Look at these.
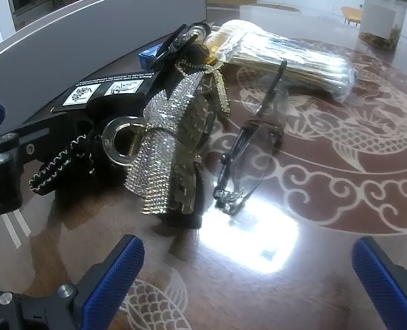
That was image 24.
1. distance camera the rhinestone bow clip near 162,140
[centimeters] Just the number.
13
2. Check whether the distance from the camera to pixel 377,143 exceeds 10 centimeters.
yes
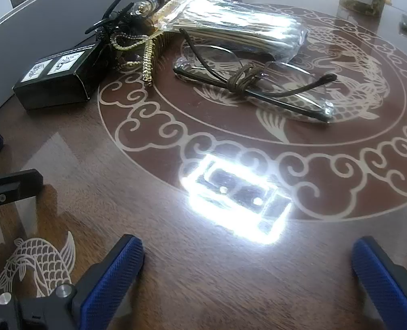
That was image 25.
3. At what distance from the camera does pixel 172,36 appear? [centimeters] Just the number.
25
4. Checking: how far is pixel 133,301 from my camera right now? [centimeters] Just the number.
11
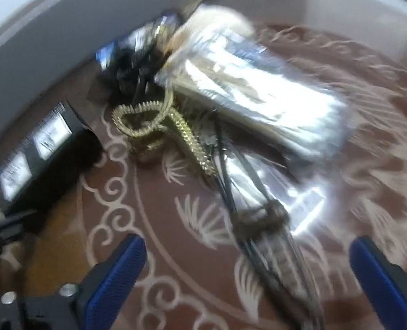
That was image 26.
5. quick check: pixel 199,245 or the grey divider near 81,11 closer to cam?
pixel 199,245
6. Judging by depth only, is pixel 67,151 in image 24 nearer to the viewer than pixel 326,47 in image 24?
yes
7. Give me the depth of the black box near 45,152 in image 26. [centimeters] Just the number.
15
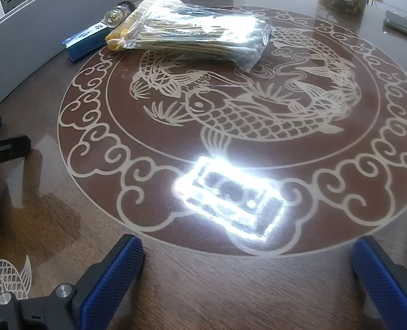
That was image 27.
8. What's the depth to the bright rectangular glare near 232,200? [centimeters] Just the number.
13
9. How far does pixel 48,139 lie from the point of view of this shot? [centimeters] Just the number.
19
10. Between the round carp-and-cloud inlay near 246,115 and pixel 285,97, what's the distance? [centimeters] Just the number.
4
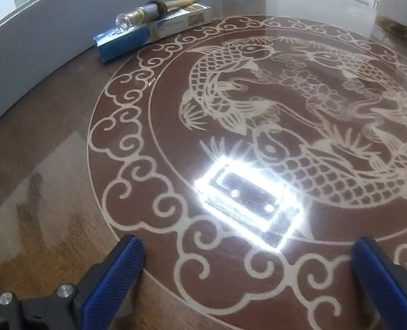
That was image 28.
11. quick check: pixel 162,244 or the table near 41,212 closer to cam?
pixel 162,244
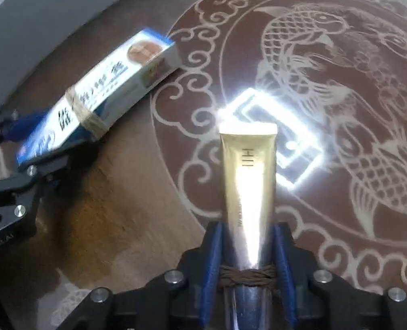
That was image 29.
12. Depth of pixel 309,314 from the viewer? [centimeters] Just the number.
6
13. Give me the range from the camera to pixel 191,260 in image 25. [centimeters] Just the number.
12
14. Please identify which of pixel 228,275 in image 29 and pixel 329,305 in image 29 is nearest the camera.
pixel 329,305 in image 29
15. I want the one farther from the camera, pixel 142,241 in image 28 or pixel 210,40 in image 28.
pixel 210,40 in image 28
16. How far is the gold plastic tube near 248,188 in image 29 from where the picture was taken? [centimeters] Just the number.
11
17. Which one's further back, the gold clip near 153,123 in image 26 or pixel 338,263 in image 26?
gold clip near 153,123 in image 26
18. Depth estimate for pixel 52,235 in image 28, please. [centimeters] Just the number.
14
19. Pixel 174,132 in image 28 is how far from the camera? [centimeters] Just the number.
17
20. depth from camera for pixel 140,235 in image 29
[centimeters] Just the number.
13
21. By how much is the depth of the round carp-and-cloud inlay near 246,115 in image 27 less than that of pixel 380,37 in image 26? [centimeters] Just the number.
5
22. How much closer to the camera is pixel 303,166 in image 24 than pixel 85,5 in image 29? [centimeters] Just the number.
4
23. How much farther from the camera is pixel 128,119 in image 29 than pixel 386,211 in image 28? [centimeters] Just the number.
4
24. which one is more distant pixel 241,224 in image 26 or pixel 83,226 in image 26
pixel 83,226 in image 26
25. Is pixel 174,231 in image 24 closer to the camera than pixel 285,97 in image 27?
yes
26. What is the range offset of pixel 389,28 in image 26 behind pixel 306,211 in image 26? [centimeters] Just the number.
9
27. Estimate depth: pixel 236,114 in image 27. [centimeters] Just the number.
17
